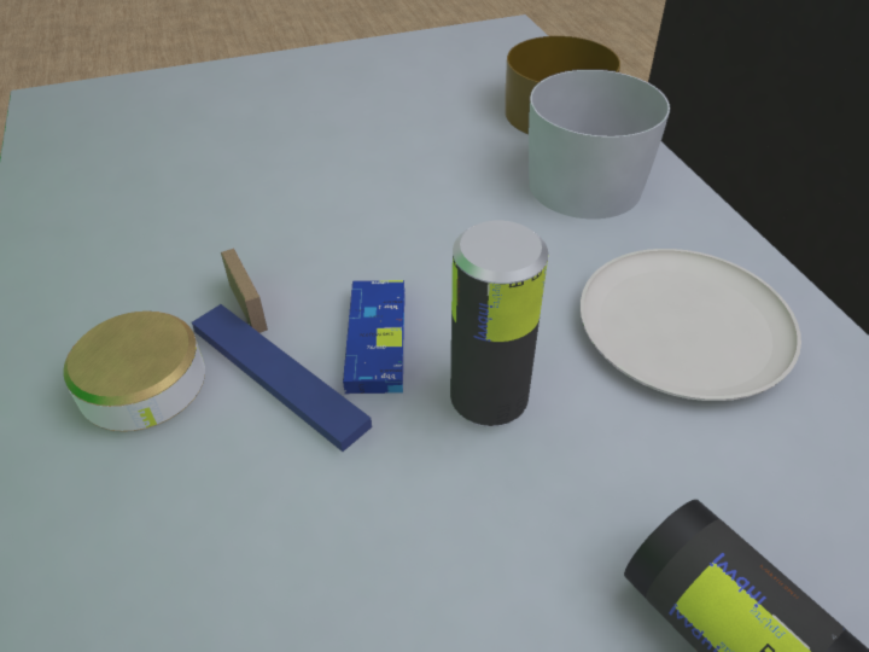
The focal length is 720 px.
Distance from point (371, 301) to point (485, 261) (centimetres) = 17.1
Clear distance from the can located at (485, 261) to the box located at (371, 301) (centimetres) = 3.2
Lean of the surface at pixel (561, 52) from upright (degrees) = 1
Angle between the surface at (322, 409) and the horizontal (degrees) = 0
